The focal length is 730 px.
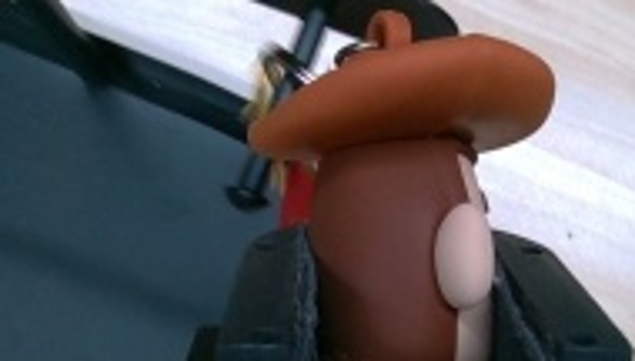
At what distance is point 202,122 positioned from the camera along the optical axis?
320 millimetres

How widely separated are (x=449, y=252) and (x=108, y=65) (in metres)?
0.26

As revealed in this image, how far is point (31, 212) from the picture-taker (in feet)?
1.02

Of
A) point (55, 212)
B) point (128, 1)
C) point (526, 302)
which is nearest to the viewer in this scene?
point (526, 302)

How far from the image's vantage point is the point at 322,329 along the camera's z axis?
0.311ft

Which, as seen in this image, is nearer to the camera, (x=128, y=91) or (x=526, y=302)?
(x=526, y=302)

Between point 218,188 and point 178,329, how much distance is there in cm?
6.2

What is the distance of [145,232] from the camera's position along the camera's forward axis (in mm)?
311

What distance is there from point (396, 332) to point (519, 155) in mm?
251

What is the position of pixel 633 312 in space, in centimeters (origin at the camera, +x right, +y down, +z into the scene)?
(13.9, 5.8, 31.3)

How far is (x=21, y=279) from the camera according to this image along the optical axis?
307 mm

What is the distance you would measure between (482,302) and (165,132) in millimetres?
247

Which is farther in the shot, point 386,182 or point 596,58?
point 596,58

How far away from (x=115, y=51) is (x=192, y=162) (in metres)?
0.05

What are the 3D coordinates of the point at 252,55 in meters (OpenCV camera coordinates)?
(-0.029, -0.054, 0.329)

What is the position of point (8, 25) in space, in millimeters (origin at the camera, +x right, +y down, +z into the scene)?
(-133, -66, 323)

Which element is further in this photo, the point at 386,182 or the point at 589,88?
the point at 589,88

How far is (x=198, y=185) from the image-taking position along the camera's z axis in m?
0.32

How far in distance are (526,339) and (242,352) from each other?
1.24 inches

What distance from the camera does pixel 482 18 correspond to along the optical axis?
33.5 centimetres

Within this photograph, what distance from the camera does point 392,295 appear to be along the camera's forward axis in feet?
0.29

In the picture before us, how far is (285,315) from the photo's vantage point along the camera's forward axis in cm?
7.9

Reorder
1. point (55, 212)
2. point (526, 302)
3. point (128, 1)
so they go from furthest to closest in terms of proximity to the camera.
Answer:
point (128, 1) → point (55, 212) → point (526, 302)
